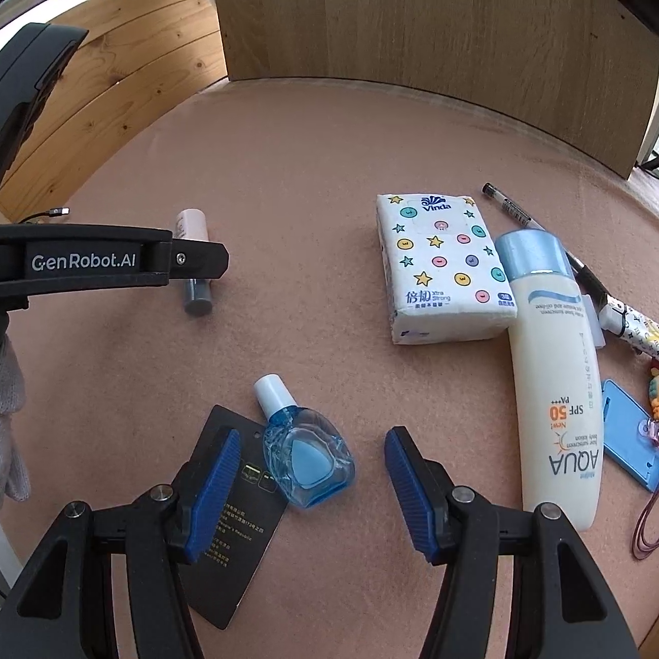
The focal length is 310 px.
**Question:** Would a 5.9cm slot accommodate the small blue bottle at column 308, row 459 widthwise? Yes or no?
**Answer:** yes

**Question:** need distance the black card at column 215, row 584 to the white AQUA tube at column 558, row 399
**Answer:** around 16.4cm

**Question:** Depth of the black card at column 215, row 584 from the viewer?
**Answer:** around 10.7cm

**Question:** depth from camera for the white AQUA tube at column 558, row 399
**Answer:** around 9.2cm

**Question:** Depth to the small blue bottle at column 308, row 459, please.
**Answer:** around 10.9cm

